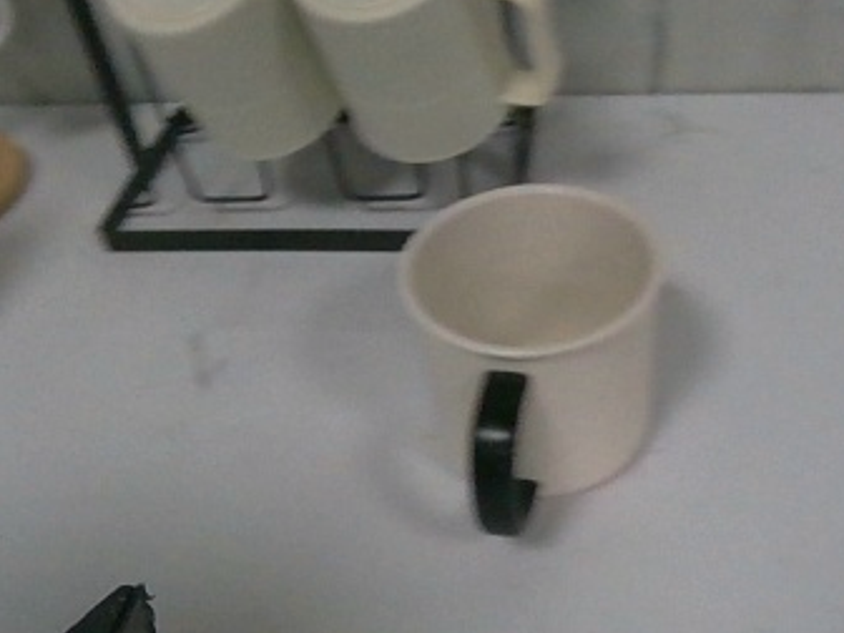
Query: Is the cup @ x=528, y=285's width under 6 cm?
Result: no
